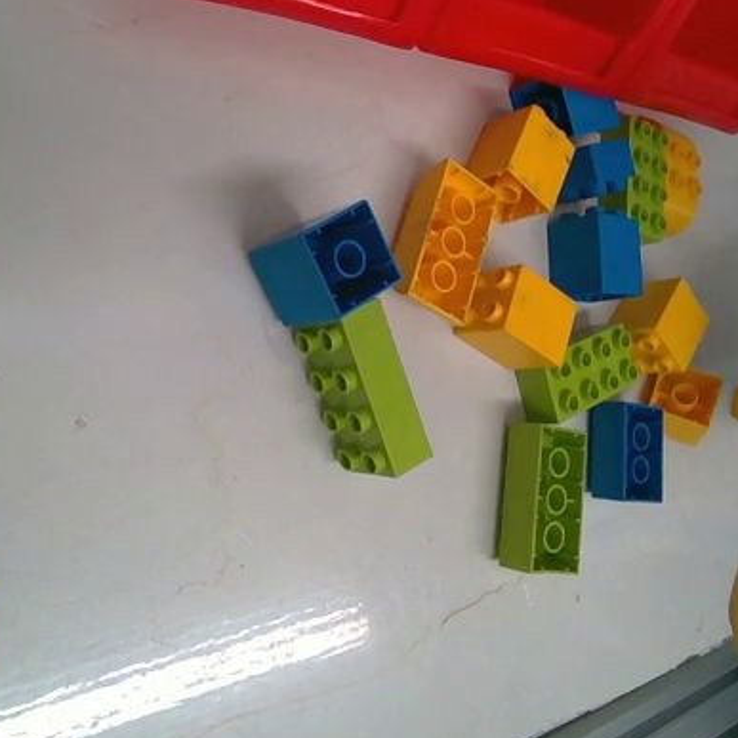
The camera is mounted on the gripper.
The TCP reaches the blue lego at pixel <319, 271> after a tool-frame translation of 11 millimetres left, 26 millimetres down and 159 millimetres forward.
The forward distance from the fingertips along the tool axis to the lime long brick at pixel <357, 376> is 160 millimetres.
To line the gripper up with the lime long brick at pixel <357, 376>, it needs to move 2 millimetres right.
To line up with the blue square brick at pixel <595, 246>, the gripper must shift right.
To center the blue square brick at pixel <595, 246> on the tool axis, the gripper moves 113 millimetres right and 55 millimetres down.
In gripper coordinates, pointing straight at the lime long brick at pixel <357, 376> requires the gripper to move down.
